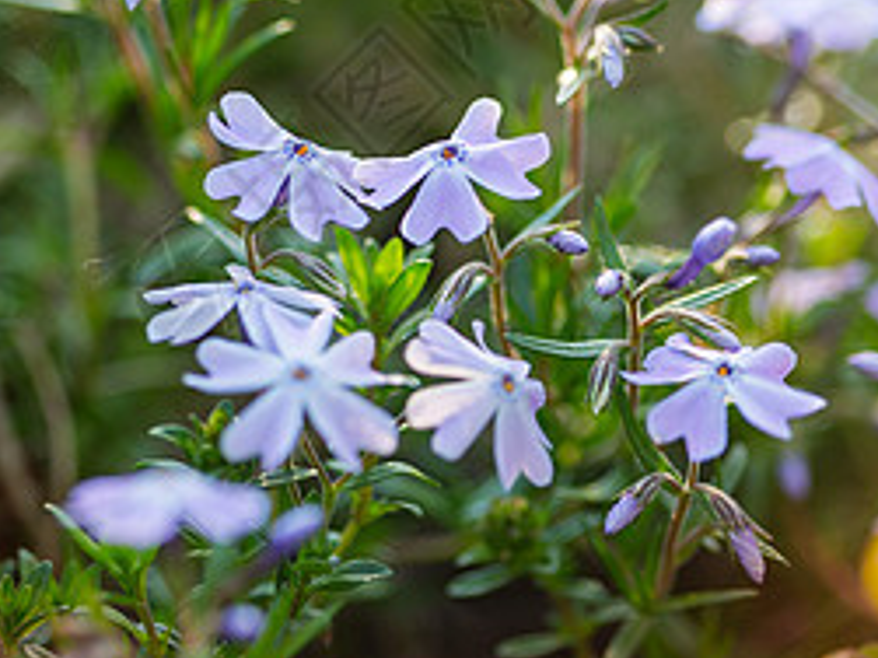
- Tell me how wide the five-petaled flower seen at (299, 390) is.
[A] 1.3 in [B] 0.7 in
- [B]
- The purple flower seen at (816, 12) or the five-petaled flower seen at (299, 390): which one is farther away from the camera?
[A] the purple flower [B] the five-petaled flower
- [A]
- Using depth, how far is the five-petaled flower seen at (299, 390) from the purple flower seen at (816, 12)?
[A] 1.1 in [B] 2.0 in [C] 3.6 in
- [C]
